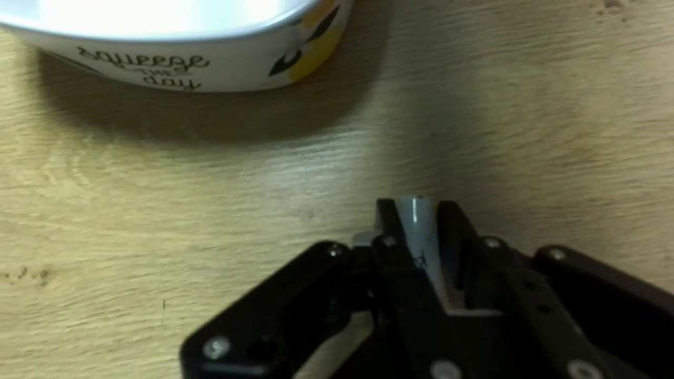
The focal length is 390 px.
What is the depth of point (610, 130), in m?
0.181
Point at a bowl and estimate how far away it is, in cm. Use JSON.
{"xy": [237, 79], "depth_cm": 16.9}
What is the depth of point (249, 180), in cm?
18.6
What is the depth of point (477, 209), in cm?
17.9
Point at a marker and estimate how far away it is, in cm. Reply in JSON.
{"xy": [419, 226], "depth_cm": 16.2}
